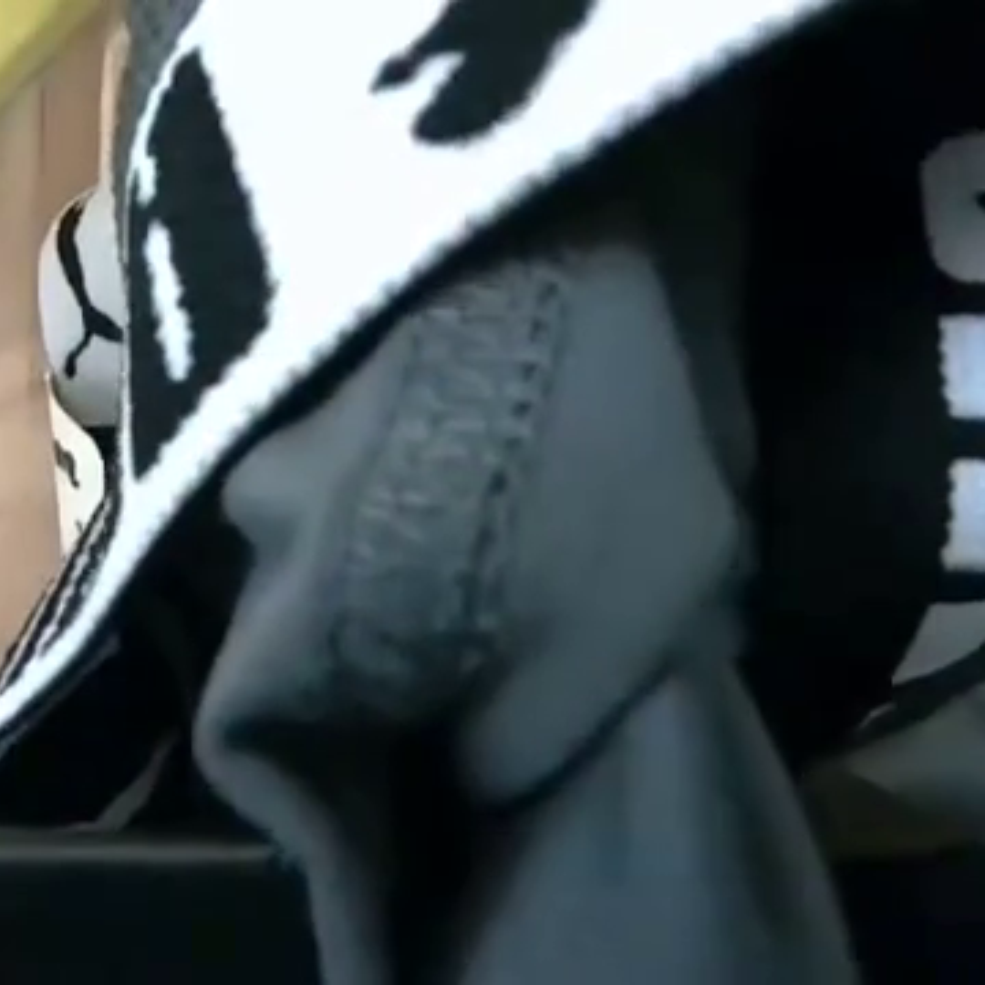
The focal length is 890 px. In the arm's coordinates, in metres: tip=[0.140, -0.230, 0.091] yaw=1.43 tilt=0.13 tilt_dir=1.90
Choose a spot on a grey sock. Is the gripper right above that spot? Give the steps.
Grey sock: pixel (493, 630)
Going straight down, the gripper lands at: (414, 459)
Offset right in the picture ≈ -0.009 m (measured in the arm's xy plane; from this camera angle, the point appears right of the landing spot)
Offset up in the picture ≈ 0.024 m (measured in the arm's xy plane; from this camera angle, the point appears below the landing spot)
Picture right, in the arm's axes = (cos(yaw), sin(yaw)) = (cos(1.43), sin(1.43)) = (0.140, 0.990)
Picture up, in the arm's axes = (-sin(yaw), cos(yaw)) = (-0.990, 0.140)
Move = offset right × picture right + offset up × picture up = -0.009 × (0.140, 0.990) + 0.024 × (-0.990, 0.140) = (-0.025, -0.006) m
Goal = tip + move = (0.140, -0.230) + (-0.025, -0.006) = (0.115, -0.236) m
Distance to move = √((-0.025)² + (-0.006)²) = 0.026 m
Lined up (within 0.02 m)? 0.026 ≥ 0.02, so no
